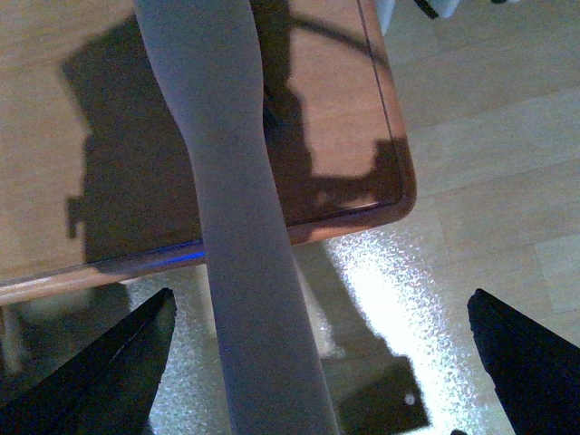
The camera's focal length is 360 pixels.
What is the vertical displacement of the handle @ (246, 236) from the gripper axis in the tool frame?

0.5 in up.

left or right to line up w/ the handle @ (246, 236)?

Left.

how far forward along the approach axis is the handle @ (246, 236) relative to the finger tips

About 0.6 in.

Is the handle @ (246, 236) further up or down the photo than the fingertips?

Up.

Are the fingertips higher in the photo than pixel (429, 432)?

Yes.

